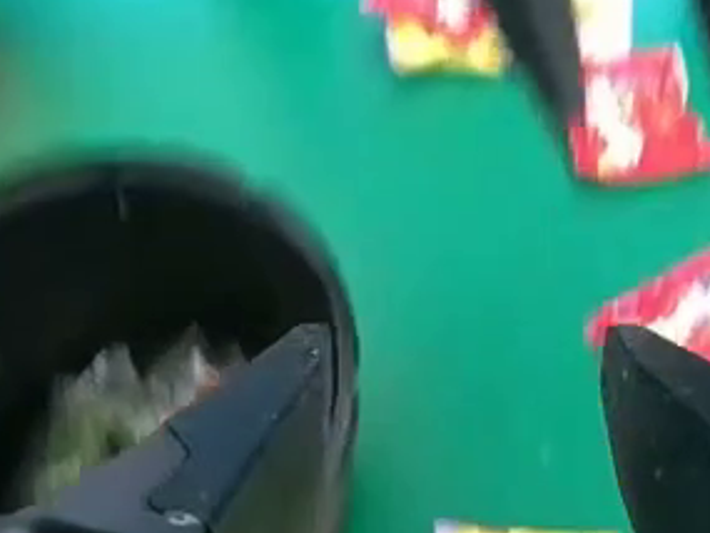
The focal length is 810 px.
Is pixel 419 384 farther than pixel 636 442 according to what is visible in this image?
Yes

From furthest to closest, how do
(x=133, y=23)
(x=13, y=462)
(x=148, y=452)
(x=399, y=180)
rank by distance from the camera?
(x=133, y=23) → (x=399, y=180) → (x=13, y=462) → (x=148, y=452)

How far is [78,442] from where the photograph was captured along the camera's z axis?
337 mm

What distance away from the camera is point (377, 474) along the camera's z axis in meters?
0.350

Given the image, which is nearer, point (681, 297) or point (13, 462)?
point (13, 462)

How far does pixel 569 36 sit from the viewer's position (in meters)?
0.166

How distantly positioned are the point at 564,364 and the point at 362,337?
0.094 m

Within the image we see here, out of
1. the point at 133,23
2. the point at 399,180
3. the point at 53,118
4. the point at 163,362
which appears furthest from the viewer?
the point at 133,23

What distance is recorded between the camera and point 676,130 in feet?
1.394

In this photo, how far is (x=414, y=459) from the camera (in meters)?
0.352

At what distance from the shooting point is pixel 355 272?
1.327 feet

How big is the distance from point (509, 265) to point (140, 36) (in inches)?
11.13

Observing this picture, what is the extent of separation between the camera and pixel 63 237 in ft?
1.028

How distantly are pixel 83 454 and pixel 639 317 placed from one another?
0.818ft

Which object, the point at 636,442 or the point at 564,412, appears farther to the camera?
the point at 564,412

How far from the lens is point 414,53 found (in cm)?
46.2

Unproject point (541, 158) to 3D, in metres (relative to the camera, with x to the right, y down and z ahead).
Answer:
(0.100, -0.058, 0.430)

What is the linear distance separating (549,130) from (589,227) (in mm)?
66

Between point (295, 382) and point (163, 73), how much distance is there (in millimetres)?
439

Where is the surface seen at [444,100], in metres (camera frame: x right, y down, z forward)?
(0.051, -0.095, 0.458)

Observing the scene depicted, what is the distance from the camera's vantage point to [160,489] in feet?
0.215

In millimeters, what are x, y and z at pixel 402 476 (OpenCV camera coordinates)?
(20, 89, 349)

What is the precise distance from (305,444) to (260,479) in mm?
16
